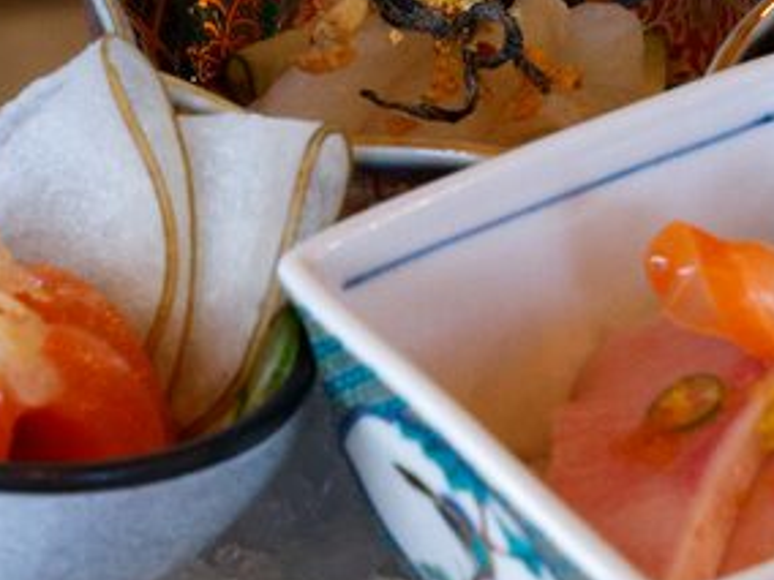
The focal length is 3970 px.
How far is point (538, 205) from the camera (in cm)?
44.2
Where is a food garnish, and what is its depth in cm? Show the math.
Position in the image: (156, 216)
Opposite edges: (9, 107), (292, 325)
Size in pixels = sqrt((292 - 9)^2 + (325 - 107)^2) = 357 px
True size: about 4.1 cm
Depth = focal length * true size / size in pixels = 3970 * 4.1 / 357 = 45.6 cm
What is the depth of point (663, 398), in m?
0.425
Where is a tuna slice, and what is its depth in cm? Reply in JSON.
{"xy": [718, 453], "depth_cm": 41.3}
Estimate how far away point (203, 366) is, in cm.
44.8
